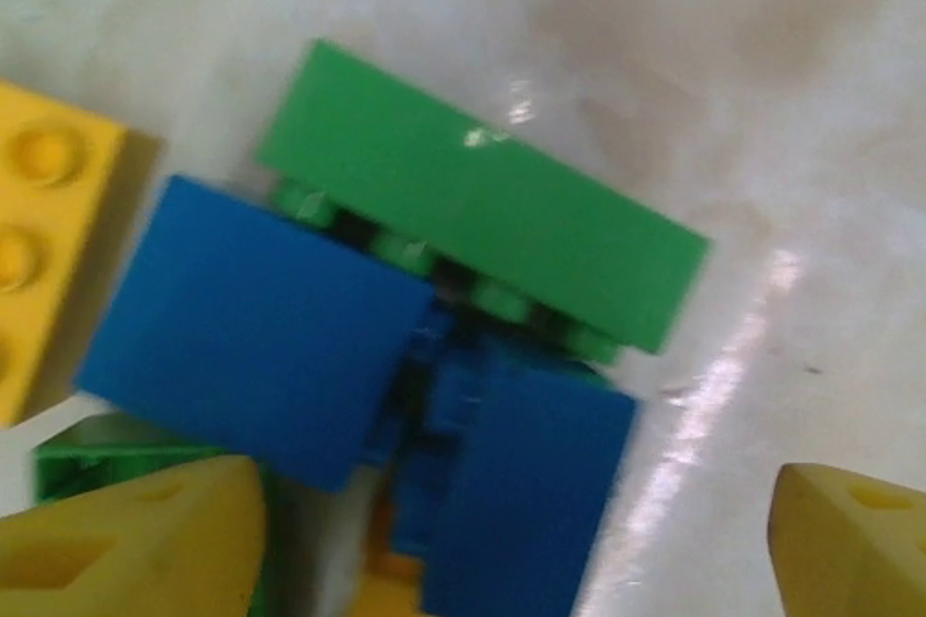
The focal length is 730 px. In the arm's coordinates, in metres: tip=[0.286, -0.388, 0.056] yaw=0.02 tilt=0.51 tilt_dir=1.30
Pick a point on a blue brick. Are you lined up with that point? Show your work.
Blue brick: pixel (252, 336)
Where the gripper would land: (517, 497)
Offset right in the image ≈ -0.035 m
Offset up in the image ≈ 0.021 m
Image right, in the arm's axes = (cos(yaw), sin(yaw)) = (cos(0.02), sin(0.02)) = (1.000, 0.020)
Image up, in the arm's axes = (-sin(yaw), cos(yaw)) = (-0.020, 1.000)
Move = offset right × image right + offset up × image up = -0.035 × (1.000, 0.020) + 0.021 × (-0.020, 1.000) = (-0.035, 0.020) m
Target = tip + move = (0.286, -0.388) + (-0.035, 0.020) = (0.251, -0.368) m
Distance to move = √((-0.035)² + 0.020²) = 0.040 m
Lined up (within 0.02 m)? 0.040 ≥ 0.02, so no
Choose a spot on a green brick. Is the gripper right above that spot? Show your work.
Green brick: pixel (395, 155)
Where the gripper would land: (517, 497)
Offset right in the image ≈ -0.016 m
Offset up in the image ≈ 0.045 m
Image right, in the arm's axes = (cos(yaw), sin(yaw)) = (cos(0.02), sin(0.02)) = (1.000, 0.020)
Image up, in the arm's axes = (-sin(yaw), cos(yaw)) = (-0.020, 1.000)
Move = offset right × image right + offset up × image up = -0.016 × (1.000, 0.020) + 0.045 × (-0.020, 1.000) = (-0.017, 0.045) m
Target = tip + move = (0.286, -0.388) + (-0.017, 0.045) = (0.269, -0.343) m
Distance to move = √((-0.017)² + 0.045²) = 0.048 m
Lined up (within 0.02 m)? 0.048 ≥ 0.02, so no
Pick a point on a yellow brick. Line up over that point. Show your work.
Yellow brick: pixel (28, 162)
Where the gripper would land: (517, 497)
Offset right in the image ≈ -0.069 m
Offset up in the image ≈ 0.044 m
Image right, in the arm's axes = (cos(yaw), sin(yaw)) = (cos(0.02), sin(0.02)) = (1.000, 0.020)
Image up, in the arm's axes = (-sin(yaw), cos(yaw)) = (-0.020, 1.000)
Move = offset right × image right + offset up × image up = -0.069 × (1.000, 0.020) + 0.044 × (-0.020, 1.000) = (-0.070, 0.043) m
Target = tip + move = (0.286, -0.388) + (-0.070, 0.043) = (0.216, -0.345) m
Distance to move = √((-0.070)² + 0.043²) = 0.082 m
Already lined up (within 0.02 m)? 0.082 ≥ 0.02, so no
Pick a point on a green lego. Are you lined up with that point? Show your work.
Green lego: pixel (109, 448)
Where the gripper would land: (517, 497)
Offset right in the image ≈ -0.056 m
Offset up in the image ≈ 0.003 m
Image right, in the arm's axes = (cos(yaw), sin(yaw)) = (cos(0.02), sin(0.02)) = (1.000, 0.020)
Image up, in the arm's axes = (-sin(yaw), cos(yaw)) = (-0.020, 1.000)
Move = offset right × image right + offset up × image up = -0.056 × (1.000, 0.020) + 0.003 × (-0.020, 1.000) = (-0.056, 0.002) m
Target = tip + move = (0.286, -0.388) + (-0.056, 0.002) = (0.230, -0.386) m
Distance to move = √((-0.056)² + 0.002²) = 0.056 m
Lined up (within 0.02 m)? 0.056 ≥ 0.02, so no
